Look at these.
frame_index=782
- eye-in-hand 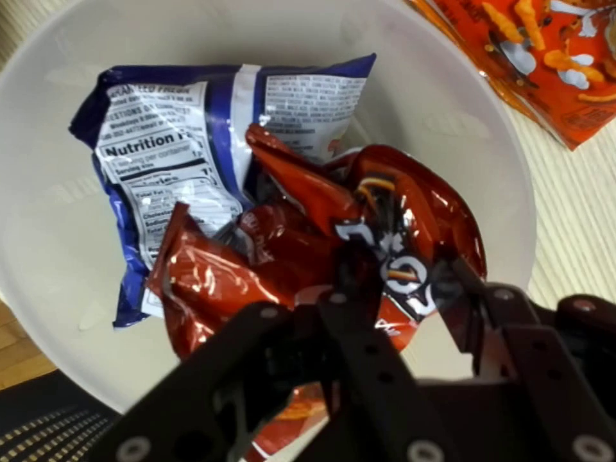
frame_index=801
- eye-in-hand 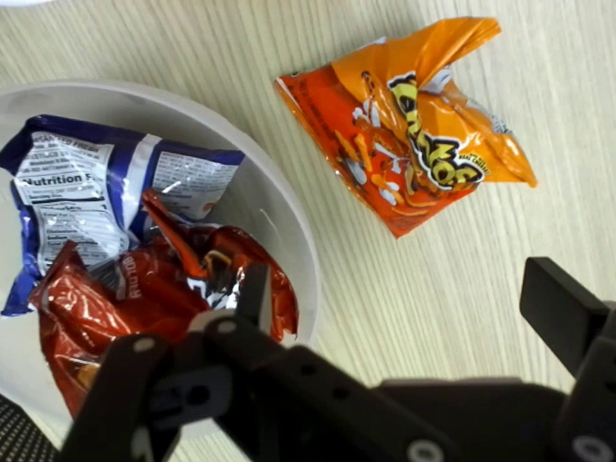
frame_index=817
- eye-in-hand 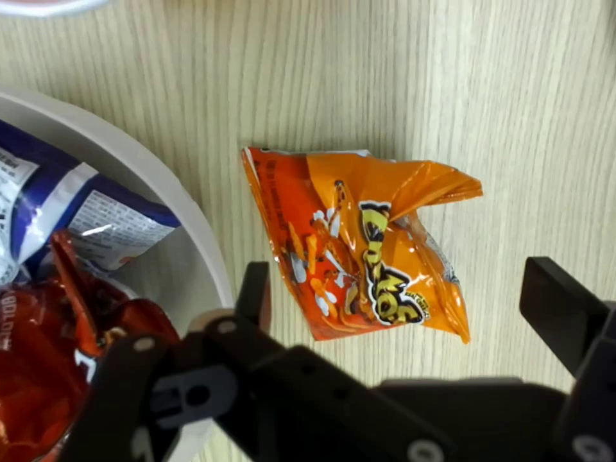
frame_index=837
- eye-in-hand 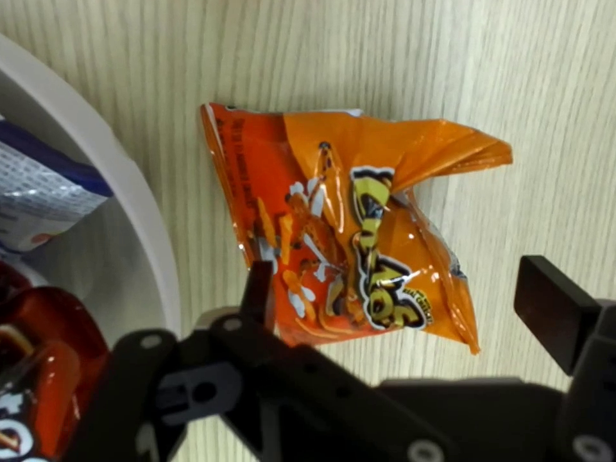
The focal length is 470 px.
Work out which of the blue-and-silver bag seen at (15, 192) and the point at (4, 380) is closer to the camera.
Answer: Closer: the point at (4, 380)
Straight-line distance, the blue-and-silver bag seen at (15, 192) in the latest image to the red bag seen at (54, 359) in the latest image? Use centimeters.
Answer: It's about 5.5 centimetres.
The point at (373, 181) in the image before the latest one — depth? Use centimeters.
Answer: 19.8 centimetres from the camera.
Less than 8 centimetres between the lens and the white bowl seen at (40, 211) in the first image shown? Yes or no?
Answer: no
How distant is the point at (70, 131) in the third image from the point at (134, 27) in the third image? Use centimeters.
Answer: About 5.9 centimetres.
